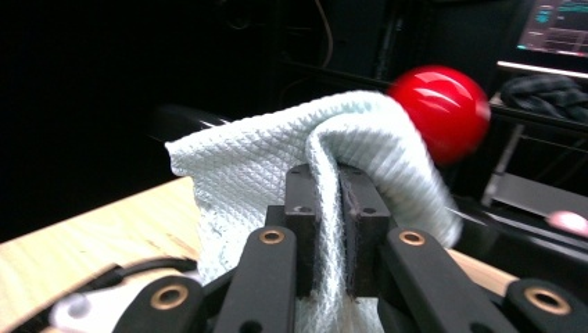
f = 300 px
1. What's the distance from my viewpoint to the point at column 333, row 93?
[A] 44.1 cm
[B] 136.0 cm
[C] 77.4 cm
[B]
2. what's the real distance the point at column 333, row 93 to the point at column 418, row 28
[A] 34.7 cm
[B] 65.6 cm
[B]
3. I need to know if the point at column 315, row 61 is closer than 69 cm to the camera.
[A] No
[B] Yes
[A]
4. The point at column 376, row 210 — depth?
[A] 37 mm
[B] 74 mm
[B]
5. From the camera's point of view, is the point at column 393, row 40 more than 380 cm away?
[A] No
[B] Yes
[A]
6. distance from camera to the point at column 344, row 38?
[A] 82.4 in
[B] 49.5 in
[B]
